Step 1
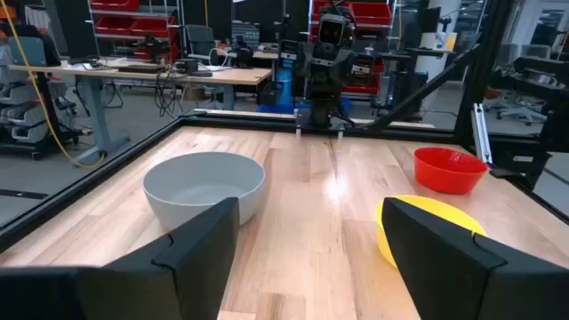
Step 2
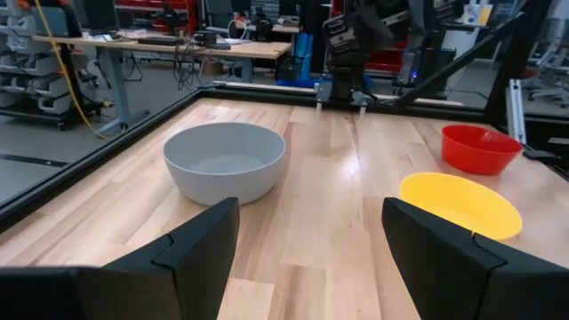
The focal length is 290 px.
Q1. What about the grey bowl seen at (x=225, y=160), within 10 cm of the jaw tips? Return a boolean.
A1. false

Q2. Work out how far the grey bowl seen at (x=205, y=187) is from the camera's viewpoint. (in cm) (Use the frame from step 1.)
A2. 45.3 cm

